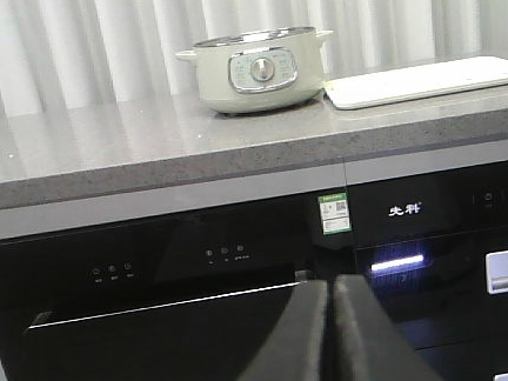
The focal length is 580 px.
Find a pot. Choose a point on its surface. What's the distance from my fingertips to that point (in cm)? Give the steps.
Where the fingertips would meet: pixel (327, 318), depth ≈ 12.0 cm
Pot: pixel (262, 71), depth ≈ 100.3 cm
Forward = object depth − fingertip depth = 100.3 − 12.0 = 88.3 cm
Right of the fingertips ≈ -10.8 cm
Down from the fingertips ≈ -20.3 cm
Straight-line distance = √(forward² + right² + down²) = √(88.3² + (-10.8)² + (-20.3)²) = 91.2 cm
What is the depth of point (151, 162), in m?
0.855
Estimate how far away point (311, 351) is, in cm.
8.8
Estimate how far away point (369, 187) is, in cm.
90.4
